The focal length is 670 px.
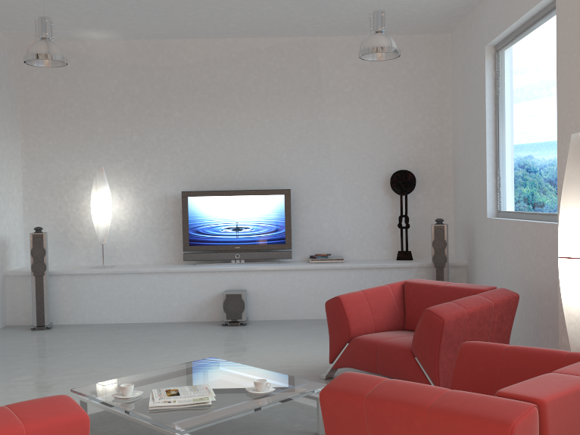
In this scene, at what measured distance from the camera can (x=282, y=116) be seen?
28.1 ft

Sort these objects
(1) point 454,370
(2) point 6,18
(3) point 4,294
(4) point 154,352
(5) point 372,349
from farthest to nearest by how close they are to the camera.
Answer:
(3) point 4,294, (2) point 6,18, (4) point 154,352, (5) point 372,349, (1) point 454,370

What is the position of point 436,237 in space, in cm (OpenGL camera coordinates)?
(167, -23, -766)

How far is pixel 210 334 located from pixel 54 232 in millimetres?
2785

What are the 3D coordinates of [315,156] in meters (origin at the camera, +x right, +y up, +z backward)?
(0.32, 0.77, -8.58)

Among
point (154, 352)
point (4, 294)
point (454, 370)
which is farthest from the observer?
point (4, 294)

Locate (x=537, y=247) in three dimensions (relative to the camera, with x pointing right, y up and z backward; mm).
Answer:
(2085, -256, -5645)

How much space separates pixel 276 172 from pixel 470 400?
21.1 ft

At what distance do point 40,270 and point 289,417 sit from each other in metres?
4.44

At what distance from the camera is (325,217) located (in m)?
8.60

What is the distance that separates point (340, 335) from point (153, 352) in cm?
218

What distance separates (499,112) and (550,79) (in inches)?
53.7

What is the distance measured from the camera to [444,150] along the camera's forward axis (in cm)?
857

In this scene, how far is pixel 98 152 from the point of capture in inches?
338

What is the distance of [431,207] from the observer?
8590 mm

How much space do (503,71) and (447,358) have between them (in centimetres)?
359

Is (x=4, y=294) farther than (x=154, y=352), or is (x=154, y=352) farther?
(x=4, y=294)

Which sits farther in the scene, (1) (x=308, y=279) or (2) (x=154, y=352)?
(1) (x=308, y=279)

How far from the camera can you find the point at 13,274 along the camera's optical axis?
7.97 meters

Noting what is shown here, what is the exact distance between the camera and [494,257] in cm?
687

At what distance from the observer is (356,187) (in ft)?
28.2

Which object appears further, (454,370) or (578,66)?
(578,66)

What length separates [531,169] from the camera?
6.10 meters
